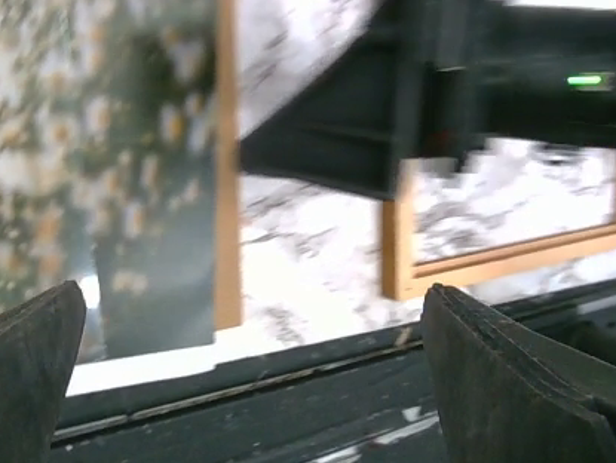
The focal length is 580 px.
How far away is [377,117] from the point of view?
0.751 feet

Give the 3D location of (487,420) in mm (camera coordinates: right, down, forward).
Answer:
(32, 34, 107)

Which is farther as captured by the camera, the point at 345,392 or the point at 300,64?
the point at 345,392

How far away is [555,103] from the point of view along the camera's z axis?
23.2cm

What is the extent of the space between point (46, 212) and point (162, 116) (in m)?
0.08

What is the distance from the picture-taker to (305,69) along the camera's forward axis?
377 millimetres

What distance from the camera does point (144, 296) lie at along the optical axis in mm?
333

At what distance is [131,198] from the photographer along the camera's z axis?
0.32 metres

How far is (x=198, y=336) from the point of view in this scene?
0.35m

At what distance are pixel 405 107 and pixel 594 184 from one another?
440 millimetres

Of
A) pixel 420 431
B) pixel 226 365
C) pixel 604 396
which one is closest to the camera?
pixel 604 396

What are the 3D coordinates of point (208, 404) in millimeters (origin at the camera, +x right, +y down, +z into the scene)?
(-64, 111, 372)

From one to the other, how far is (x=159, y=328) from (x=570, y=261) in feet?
1.37

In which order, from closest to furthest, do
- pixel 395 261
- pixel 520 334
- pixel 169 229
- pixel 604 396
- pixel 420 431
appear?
pixel 604 396, pixel 520 334, pixel 169 229, pixel 395 261, pixel 420 431

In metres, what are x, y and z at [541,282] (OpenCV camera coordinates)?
(0.218, 0.048, 0.554)

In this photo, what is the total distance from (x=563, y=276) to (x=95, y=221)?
45.0 cm

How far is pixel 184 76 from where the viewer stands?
32.7 cm

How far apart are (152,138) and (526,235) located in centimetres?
35.6

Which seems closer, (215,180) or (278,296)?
(215,180)

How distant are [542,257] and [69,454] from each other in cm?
40.8

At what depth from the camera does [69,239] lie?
0.30 metres

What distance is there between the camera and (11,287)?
29.1 cm

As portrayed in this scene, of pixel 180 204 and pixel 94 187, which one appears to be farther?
pixel 180 204
